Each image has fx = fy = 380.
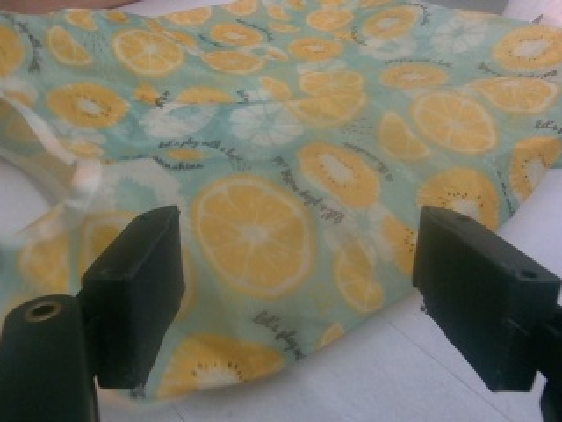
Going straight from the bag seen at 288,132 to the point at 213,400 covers 13.7 centimeters.
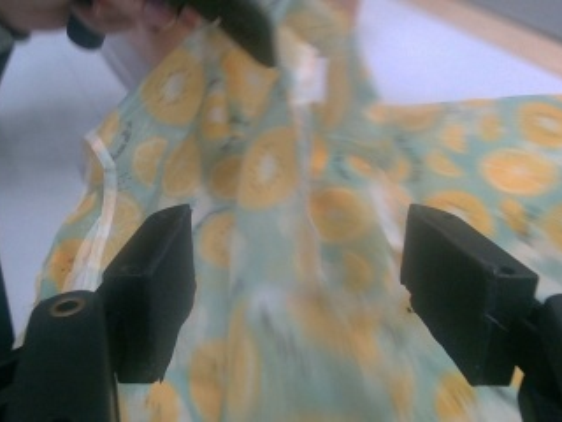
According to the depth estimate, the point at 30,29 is 24.4 centimeters from the camera.
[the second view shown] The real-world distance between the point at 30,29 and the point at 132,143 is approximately 9.8 centimeters.
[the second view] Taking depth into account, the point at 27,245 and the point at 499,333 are 29.6 centimeters apart.
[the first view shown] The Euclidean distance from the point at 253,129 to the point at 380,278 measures 10.6 centimeters.
